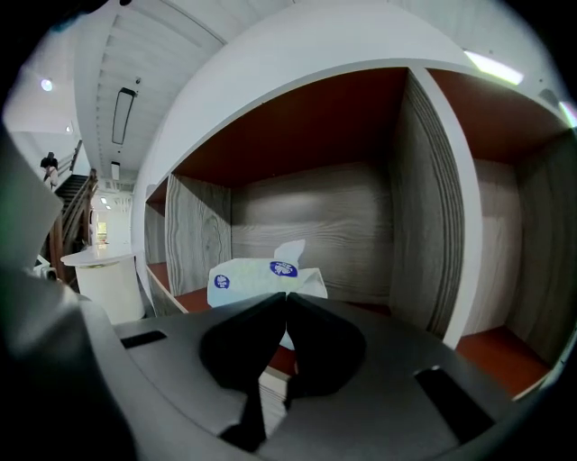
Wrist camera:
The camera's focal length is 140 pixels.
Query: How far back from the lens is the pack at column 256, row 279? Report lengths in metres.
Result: Approximately 0.129 m
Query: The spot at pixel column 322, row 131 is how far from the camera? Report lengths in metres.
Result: Approximately 0.115 m
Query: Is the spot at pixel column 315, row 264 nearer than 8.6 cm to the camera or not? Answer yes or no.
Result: No
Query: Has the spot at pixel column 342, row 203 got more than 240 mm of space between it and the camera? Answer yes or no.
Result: No
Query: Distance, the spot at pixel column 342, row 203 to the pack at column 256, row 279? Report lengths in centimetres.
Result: Approximately 14.6 cm
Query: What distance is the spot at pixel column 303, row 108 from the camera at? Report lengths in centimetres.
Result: Approximately 8.7 cm
